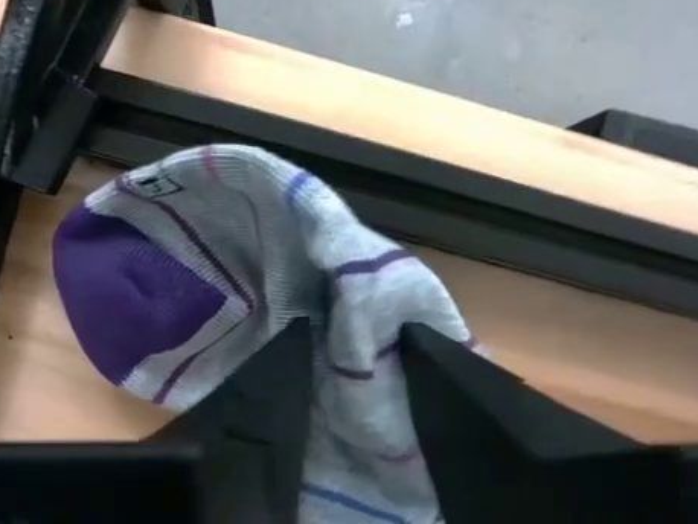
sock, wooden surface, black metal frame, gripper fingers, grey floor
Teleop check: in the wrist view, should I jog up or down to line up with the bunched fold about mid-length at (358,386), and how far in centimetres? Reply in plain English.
Moving 0.6 cm down aligns it.
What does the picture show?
A black gripper is positioned around a striped piece of knitwear lying on a wooden surface beside a black frame.
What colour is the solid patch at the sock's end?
The patch is purple.
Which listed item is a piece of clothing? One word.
Sock
